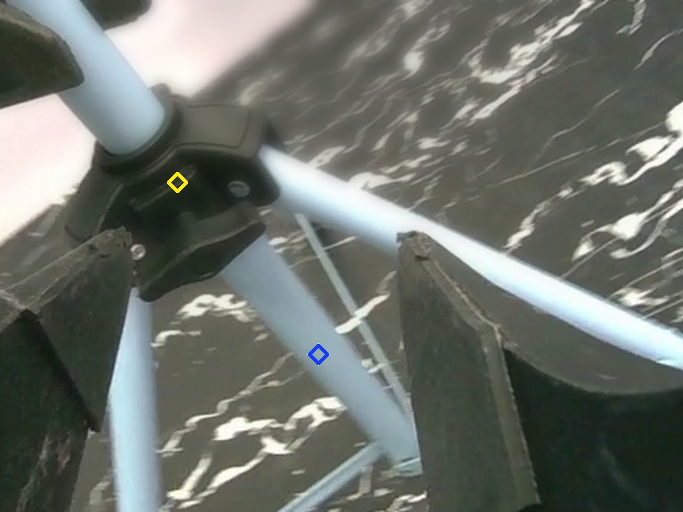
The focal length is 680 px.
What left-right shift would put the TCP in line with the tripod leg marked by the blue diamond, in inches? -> 0.7 inches to the right.
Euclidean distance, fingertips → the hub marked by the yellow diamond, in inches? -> 1.3 inches.
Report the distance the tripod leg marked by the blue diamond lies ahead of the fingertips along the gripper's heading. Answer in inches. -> 0.9 inches.
